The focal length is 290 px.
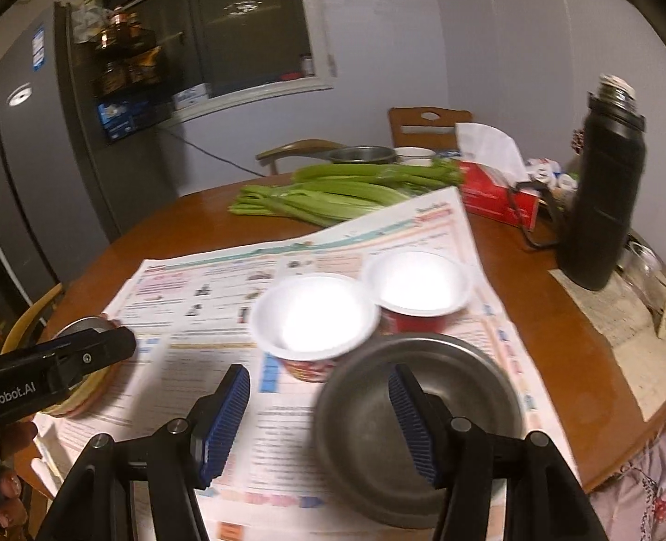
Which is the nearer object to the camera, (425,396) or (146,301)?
(425,396)

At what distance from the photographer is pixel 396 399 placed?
0.327ft

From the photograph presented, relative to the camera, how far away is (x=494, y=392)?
172 millimetres

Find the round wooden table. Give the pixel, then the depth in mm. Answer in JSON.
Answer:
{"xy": [533, 296], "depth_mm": 290}

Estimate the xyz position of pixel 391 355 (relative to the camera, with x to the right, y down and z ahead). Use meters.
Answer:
(0.046, 0.066, 0.211)

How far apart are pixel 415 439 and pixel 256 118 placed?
1.491 metres

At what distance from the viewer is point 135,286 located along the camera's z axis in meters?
0.395

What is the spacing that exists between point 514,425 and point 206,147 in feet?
5.196

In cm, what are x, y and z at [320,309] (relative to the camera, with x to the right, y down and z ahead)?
(-1.2, 3.7, 27.0)

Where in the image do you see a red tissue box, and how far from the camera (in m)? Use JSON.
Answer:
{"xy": [496, 194], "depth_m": 0.415}

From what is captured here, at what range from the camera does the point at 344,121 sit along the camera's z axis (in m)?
1.310

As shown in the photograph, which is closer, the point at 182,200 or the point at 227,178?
the point at 182,200

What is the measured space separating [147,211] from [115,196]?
0.245 m

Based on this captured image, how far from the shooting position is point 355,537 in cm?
12.4

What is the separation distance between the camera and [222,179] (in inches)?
55.54

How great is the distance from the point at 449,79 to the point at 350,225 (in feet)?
4.424

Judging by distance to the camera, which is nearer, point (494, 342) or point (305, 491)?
point (305, 491)

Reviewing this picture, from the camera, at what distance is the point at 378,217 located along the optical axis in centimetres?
39.1

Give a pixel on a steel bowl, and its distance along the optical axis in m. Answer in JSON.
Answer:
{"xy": [366, 430], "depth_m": 0.192}

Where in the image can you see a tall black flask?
[602, 189]

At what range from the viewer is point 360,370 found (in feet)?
0.662

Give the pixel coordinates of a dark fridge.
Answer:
[24, 180]
